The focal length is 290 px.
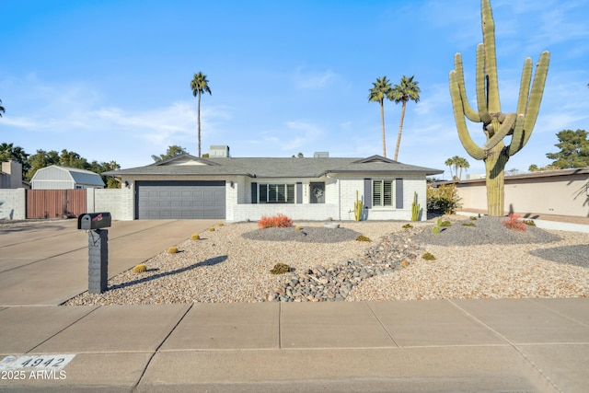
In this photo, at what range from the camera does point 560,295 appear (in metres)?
5.60

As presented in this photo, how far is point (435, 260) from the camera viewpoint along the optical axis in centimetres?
825

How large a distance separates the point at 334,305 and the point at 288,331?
1290 millimetres

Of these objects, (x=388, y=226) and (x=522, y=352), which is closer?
(x=522, y=352)

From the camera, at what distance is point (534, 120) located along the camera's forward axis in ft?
41.7

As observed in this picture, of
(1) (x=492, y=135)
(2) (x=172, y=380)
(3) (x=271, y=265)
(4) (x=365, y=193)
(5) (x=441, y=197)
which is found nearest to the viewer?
(2) (x=172, y=380)

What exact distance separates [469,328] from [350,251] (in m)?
5.34

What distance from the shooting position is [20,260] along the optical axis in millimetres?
8594

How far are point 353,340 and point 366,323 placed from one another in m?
0.59

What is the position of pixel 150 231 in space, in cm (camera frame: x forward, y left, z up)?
(1414, 695, -169)

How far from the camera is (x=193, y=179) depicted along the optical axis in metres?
18.9

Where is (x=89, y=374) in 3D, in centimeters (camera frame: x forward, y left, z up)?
(329, 230, -200)

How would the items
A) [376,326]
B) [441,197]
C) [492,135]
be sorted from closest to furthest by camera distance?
[376,326], [492,135], [441,197]

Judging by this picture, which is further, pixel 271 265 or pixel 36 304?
pixel 271 265

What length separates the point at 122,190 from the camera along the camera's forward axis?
1877 cm

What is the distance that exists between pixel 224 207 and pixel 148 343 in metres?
15.5

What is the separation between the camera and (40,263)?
815 cm

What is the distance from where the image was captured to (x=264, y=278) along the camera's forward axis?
6.70 metres

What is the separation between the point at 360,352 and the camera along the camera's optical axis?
3.69 metres

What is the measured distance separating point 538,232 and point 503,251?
3671mm

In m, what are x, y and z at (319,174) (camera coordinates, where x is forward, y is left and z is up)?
(19.41, -1.68, 1.46)

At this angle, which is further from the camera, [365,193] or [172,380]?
[365,193]

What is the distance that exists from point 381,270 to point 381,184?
11657mm
